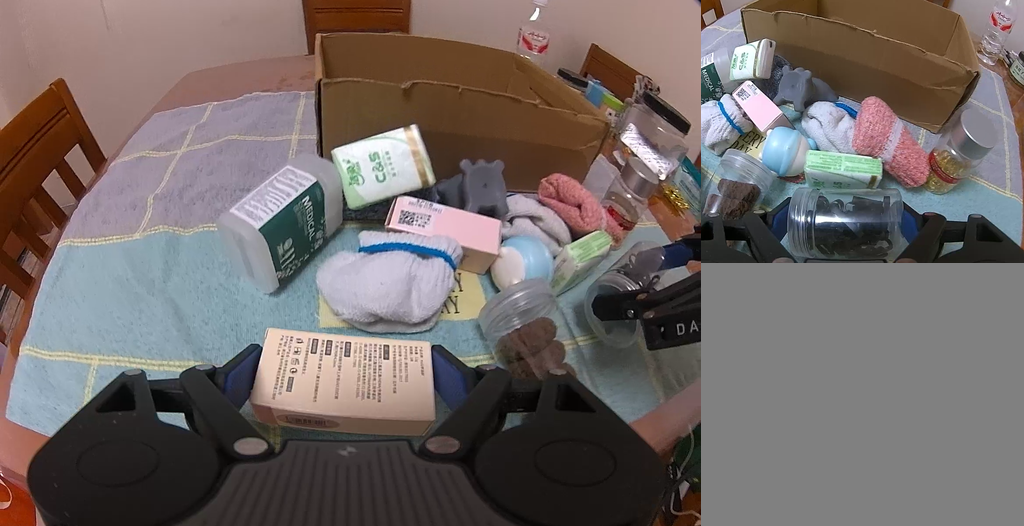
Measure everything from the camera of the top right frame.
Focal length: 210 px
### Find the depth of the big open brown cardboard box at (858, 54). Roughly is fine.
21 cm

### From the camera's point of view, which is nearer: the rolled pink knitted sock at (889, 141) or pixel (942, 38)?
the rolled pink knitted sock at (889, 141)

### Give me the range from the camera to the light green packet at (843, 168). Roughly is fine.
16 cm

